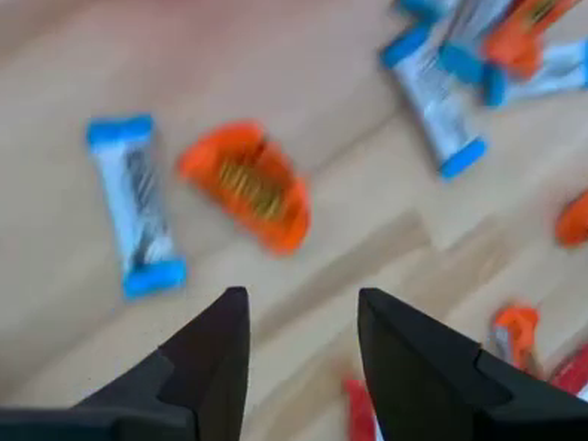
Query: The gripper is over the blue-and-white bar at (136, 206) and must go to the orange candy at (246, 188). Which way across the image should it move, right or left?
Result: right
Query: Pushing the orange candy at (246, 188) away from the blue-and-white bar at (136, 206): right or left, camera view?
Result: right
